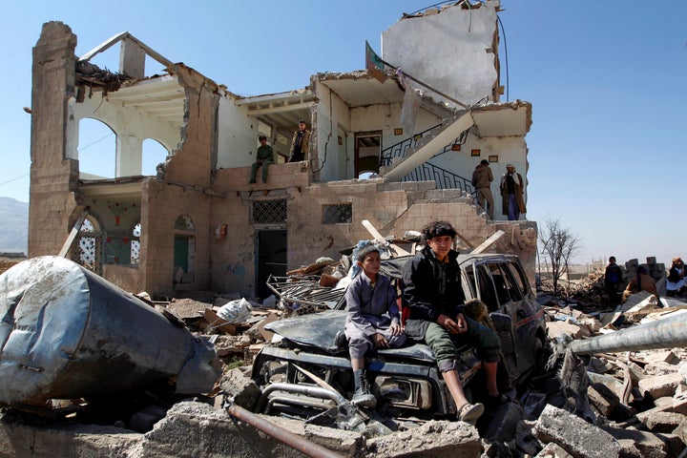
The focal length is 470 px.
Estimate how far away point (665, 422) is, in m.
4.379
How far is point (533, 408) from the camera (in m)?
4.625
